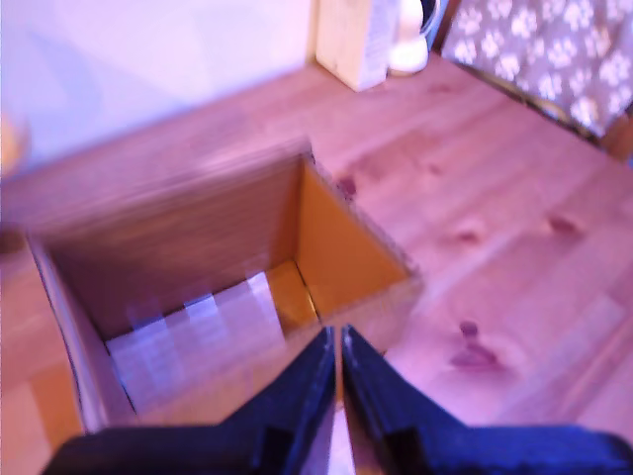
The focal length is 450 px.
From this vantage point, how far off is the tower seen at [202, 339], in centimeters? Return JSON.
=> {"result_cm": 34}
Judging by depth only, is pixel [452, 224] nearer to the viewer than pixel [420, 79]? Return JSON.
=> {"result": true}
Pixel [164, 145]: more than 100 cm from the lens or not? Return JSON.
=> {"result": false}
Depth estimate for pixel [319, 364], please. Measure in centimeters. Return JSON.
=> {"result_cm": 10}
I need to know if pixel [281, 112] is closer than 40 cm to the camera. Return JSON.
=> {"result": false}
